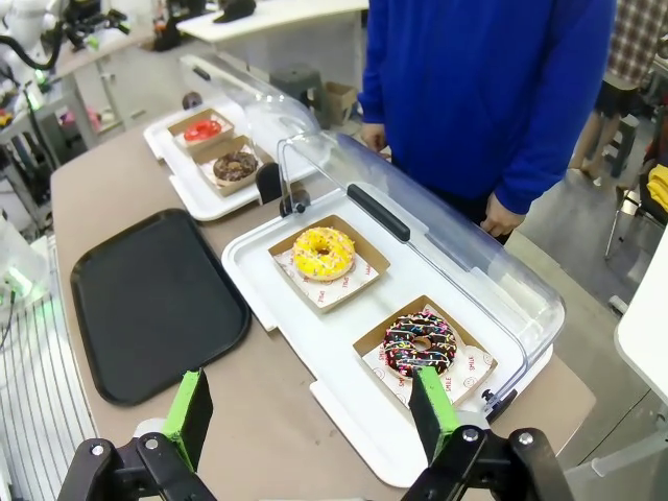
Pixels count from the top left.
shallower of pixel <316, 486> and pixel <595, 462>	Pixel <316, 486>.
pixel <351, 80> depth (from camera)	281.6 cm.
depth at pixel <574, 462>	102.3 cm.
distance pixel <574, 462> to pixel <207, 154>	151.7 cm.
distance camera to pixel <79, 193>	75.9 cm.
camera range to pixel <207, 154>	78.4 cm.
dist pixel <595, 462> to pixel <316, 486>	79.8 cm.
depth at pixel <477, 191>	73.8 cm.
